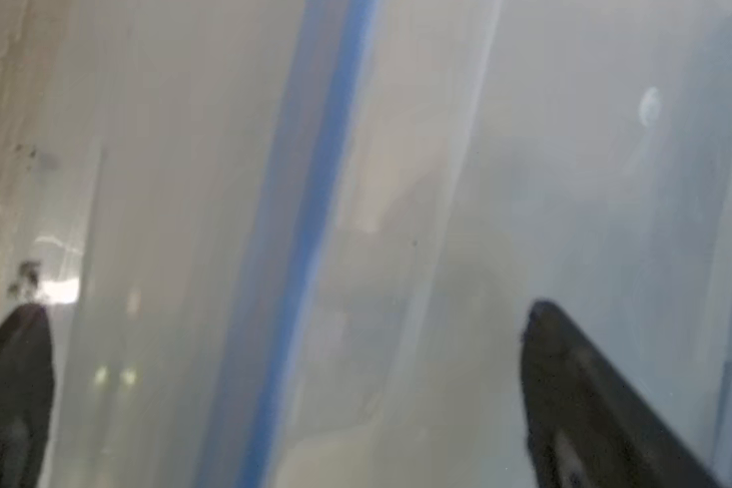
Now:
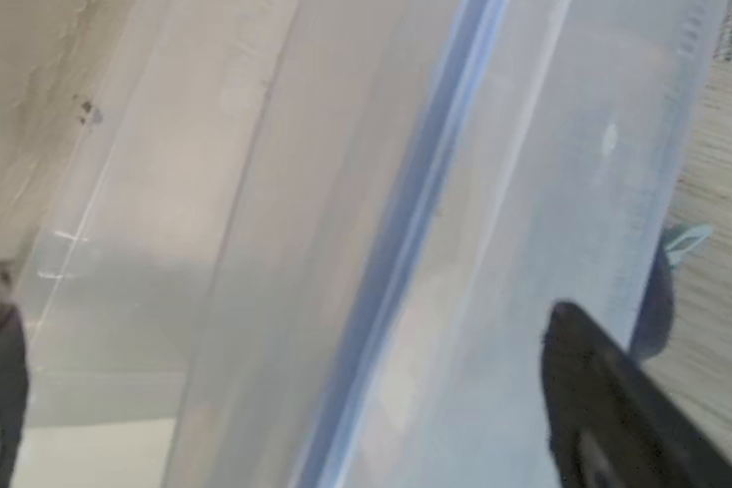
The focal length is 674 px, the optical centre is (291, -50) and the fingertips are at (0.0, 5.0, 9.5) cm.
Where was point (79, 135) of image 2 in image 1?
[34, 188]
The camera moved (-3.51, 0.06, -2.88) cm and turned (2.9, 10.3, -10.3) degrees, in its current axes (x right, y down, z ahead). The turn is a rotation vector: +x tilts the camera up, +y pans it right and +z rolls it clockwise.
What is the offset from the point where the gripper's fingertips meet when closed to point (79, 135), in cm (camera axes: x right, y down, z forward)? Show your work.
Match in image 1: (34, 188)
Lens distortion: small
Corrected for the turn = (34, 188) rotated by (-2.9, -10.3, 10.3) degrees = (-171, 185)
Disparity in x = -171 - 79 = -250 px
Pixels from centre = -171 - 291 = -462 px
Depth = (focal length * move right - pixels from centre * move ahead) / disparity = (674 * (-3.51) - (-462) * (-2.88)) / (-250) = (-2365.74 - 1330.56) / (-250) = -3696.3 / (-250) = 14.8 cm
Right of the camera ≈ -4.6 cm
Down from the camera ≈ 3.8 cm
Offset = (right, down, depth) - fingertips = (-4.6, 3.8, 14.8) - (0.0, 5.0, 9.5) = (-4.6, -1.2, 5.3) cm
If I closed now, would that point be between the fingertips? no
